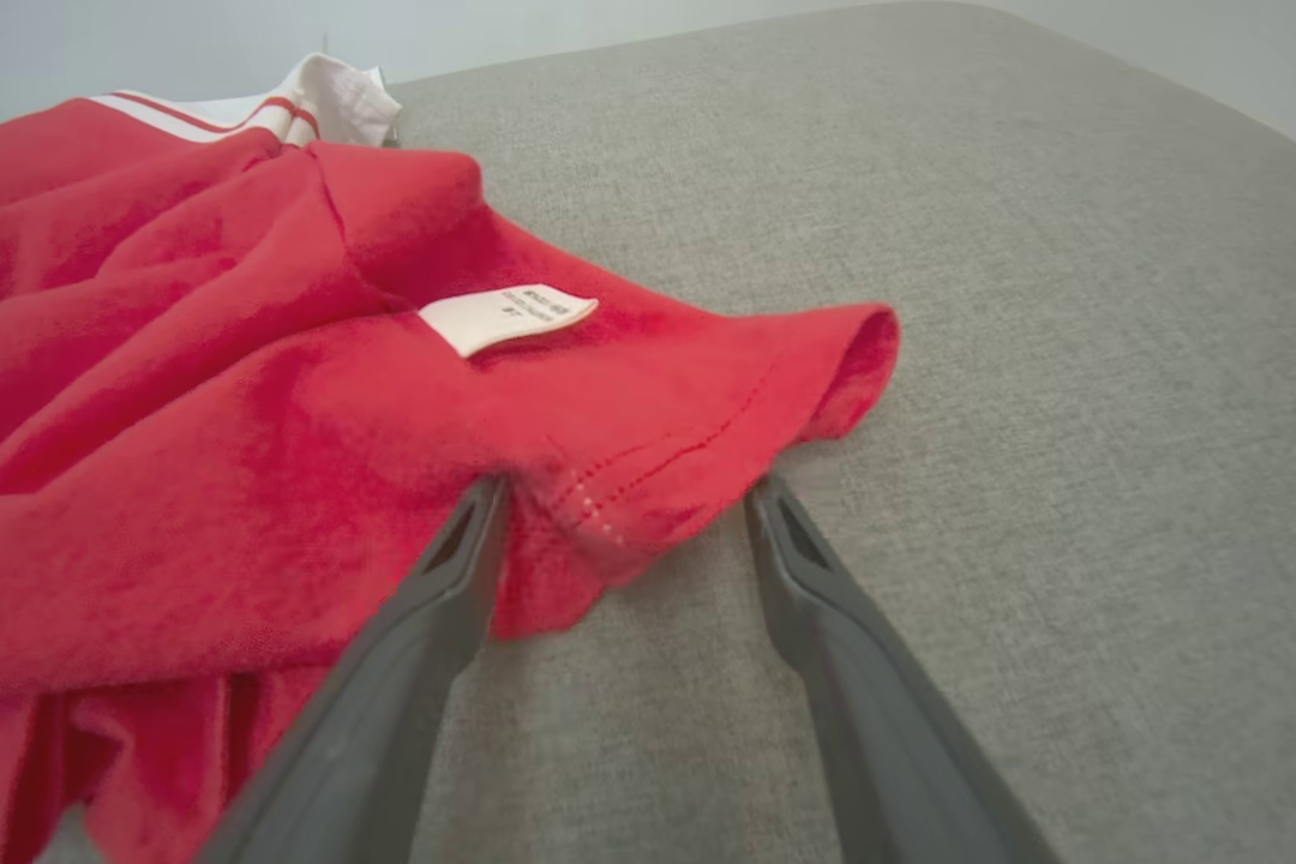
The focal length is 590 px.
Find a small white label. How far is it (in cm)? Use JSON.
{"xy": [484, 319], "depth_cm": 12.7}
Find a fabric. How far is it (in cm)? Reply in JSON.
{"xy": [1108, 502], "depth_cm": 11.8}
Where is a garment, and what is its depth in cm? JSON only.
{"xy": [191, 427], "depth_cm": 10.8}
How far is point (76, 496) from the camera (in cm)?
9.7
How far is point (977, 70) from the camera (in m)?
0.24
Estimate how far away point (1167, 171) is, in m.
0.18
